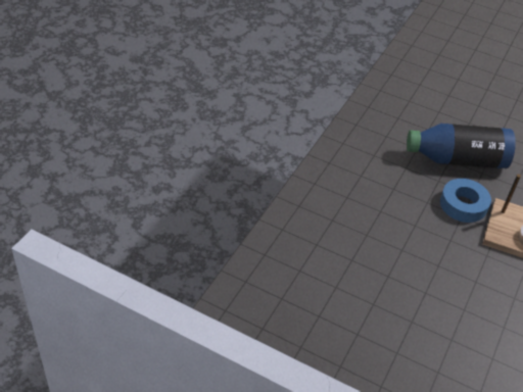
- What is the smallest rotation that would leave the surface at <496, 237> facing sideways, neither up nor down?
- roughly 88°
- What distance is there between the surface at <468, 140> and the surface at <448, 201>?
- roughly 98mm
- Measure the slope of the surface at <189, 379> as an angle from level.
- roughly 90°
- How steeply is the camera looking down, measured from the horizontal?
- roughly 46°
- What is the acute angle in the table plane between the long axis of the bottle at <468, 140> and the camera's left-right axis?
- roughly 2°
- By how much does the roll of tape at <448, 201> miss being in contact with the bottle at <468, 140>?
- roughly 30mm
